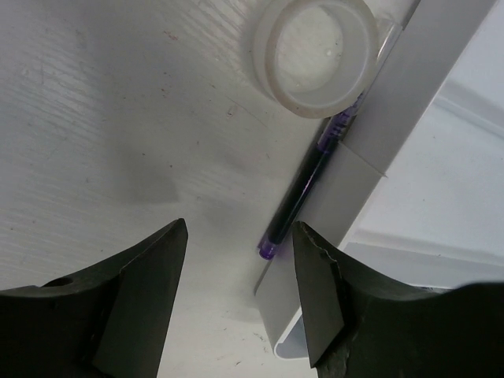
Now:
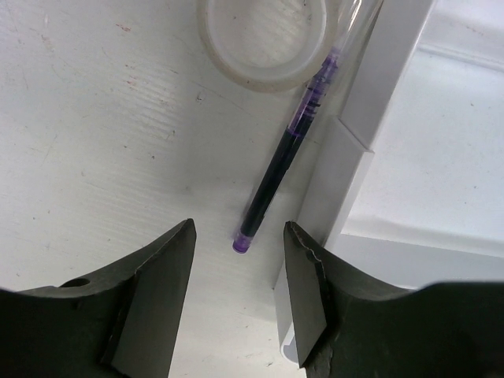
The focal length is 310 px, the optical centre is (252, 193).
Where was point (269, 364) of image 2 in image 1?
[237, 363]
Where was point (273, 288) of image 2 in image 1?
[255, 292]
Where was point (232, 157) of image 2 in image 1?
[248, 169]
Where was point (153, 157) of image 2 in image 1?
[170, 166]
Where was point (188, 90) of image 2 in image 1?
[221, 105]
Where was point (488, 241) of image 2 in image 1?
[425, 242]
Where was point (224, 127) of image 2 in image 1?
[246, 141]
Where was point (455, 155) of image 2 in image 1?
[417, 176]
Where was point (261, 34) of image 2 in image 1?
[296, 62]
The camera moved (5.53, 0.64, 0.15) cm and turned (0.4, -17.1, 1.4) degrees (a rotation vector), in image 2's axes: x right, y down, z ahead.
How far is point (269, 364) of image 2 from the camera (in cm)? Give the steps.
In image 1: (237, 363)
Lens distortion: small
Without the rotation = (237, 363) rotated by (-0.4, 17.1, -1.4) degrees = (336, 371)
Parallax in x = 336 - 269 = 67 px
Pixels from centre = 336 - 252 = 84 px
Depth = (focal length · move right - pixels from centre · move ahead) / parallax = (310 · 5.53 - 84 · 0.15) / 67 = (1714.3 - 12.6) / 67 = 1701.7 / 67 = 25.4 cm
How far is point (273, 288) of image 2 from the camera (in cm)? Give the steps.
In image 1: (255, 292)
Lens distortion: small
Without the rotation = (255, 292) rotated by (-0.4, 17.1, -1.4) degrees = (353, 298)
Parallax in x = 353 - 273 = 80 px
Pixels from centre = 353 - 252 = 101 px
Depth = (focal length · move right - pixels from centre · move ahead) / parallax = (310 · 5.53 - 101 · 0.15) / 80 = (1714.3 - 15.15) / 80 = 1699.15 / 80 = 21.2 cm
